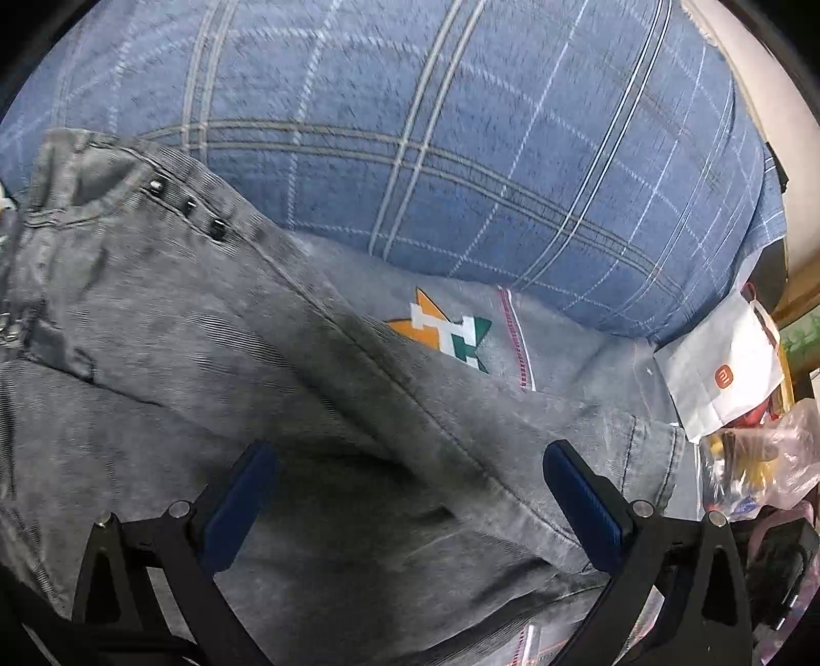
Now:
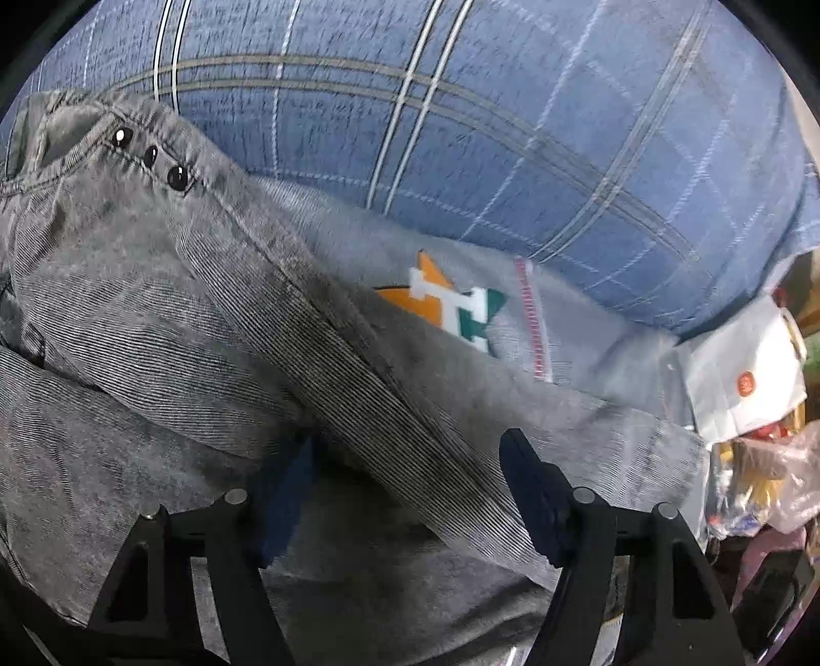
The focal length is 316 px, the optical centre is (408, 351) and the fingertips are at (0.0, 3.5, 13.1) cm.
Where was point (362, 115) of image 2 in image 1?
[366, 176]
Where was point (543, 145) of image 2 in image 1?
[515, 191]
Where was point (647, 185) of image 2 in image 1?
[607, 212]
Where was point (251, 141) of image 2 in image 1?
[272, 196]
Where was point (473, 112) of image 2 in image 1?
[456, 169]
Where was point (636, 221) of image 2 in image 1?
[600, 245]
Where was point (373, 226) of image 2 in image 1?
[378, 270]
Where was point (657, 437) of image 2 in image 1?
[633, 432]
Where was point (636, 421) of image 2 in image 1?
[618, 421]
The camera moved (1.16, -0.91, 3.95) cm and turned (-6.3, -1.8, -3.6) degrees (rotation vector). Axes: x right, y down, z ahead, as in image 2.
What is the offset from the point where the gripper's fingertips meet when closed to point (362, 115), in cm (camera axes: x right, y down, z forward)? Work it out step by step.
Match in image 1: (366, 176)
Lens distortion: too large to triangulate
Depth by eye ≈ 14.7 cm
Right of the camera ≈ -2.7 cm
Down from the camera ≈ -14.0 cm
From the fingertips = (right, down, depth) - fingertips = (-2.7, -14.0, 14.7) - (0.0, 3.5, 13.1) = (-2.7, -17.5, 1.6) cm
Between the fingers? no
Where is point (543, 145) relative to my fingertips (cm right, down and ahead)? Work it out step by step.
Match in image 1: (515, 191)
Lens distortion: too large to triangulate
Depth by eye ≈ 16.2 cm
Right of the camera ≈ 9.0 cm
Down from the camera ≈ -13.6 cm
From the fingertips = (right, down, depth) - fingertips = (9.0, -13.6, 16.2) - (0.0, 3.5, 13.1) = (9.0, -17.1, 3.1) cm
Between the fingers? no
